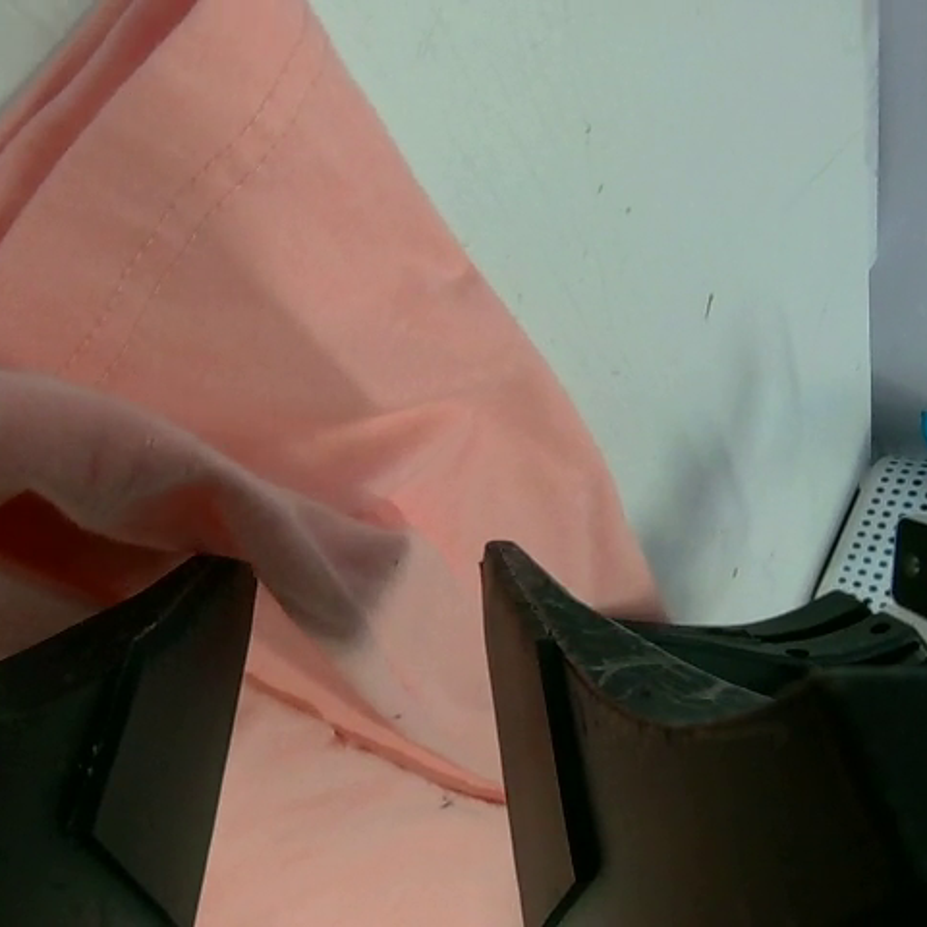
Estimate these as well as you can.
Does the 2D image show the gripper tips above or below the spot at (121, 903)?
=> The gripper tips appear above the spot at (121, 903) in the 2D image.
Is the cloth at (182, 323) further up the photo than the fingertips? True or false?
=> True.
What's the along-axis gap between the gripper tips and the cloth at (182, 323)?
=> Something like 1.0 in.
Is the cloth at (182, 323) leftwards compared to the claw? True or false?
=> True
